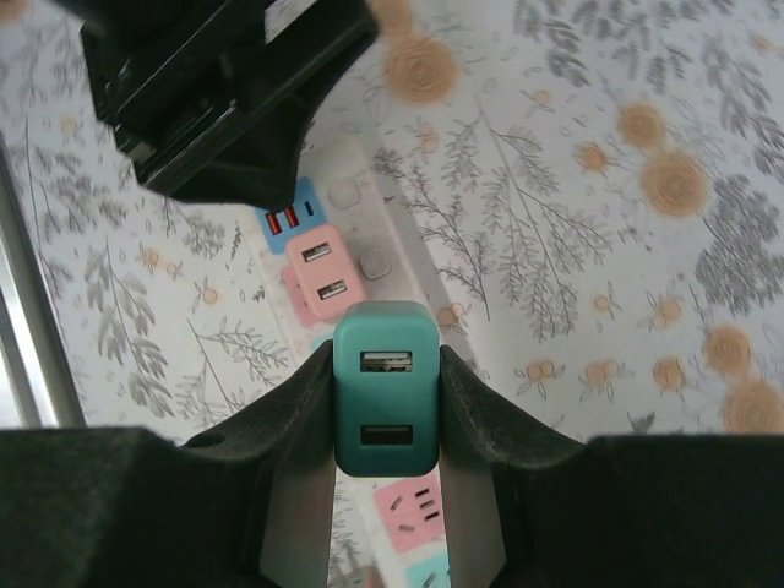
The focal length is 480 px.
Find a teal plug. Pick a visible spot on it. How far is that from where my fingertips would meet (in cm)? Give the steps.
Where the fingertips would meet: pixel (388, 354), depth ≈ 14.9 cm
Teal plug: pixel (385, 342), depth ≈ 11.5 cm
Ahead = object depth − fingertip depth = 11.5 − 14.9 = -3.4 cm
Right of the fingertips ≈ 0.0 cm
Down from the fingertips ≈ -0.7 cm
Total distance = √(ahead² + right² + down²) = √((-3.4)² + 0.0² + (-0.7)²) = 3.5 cm
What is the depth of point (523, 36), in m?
0.30
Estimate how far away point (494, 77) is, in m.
0.30
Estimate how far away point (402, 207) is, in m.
0.29
